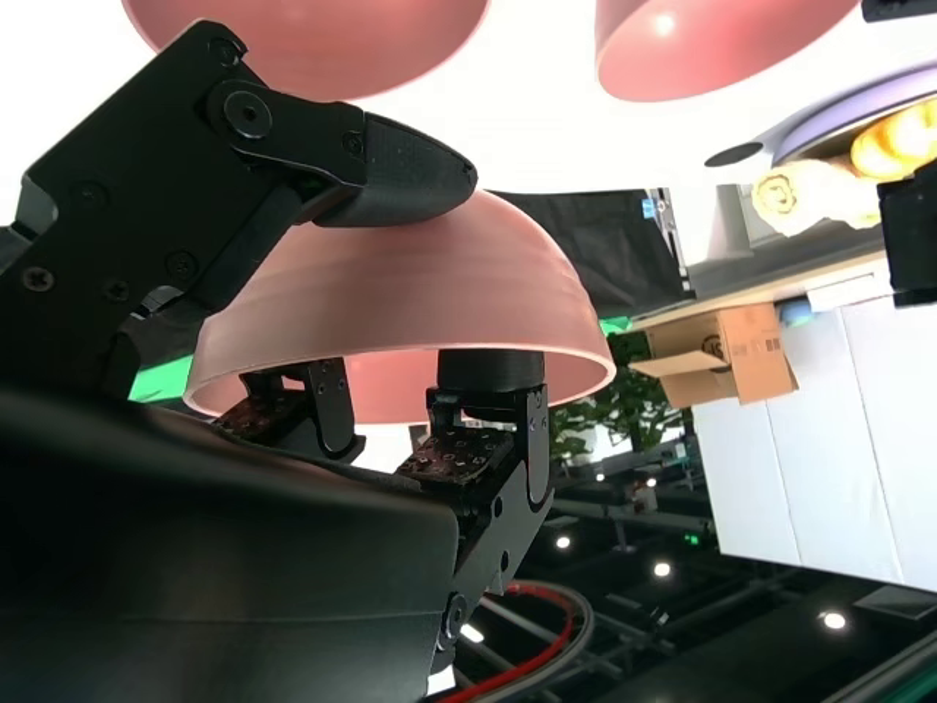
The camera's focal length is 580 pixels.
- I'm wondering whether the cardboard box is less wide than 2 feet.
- Yep.
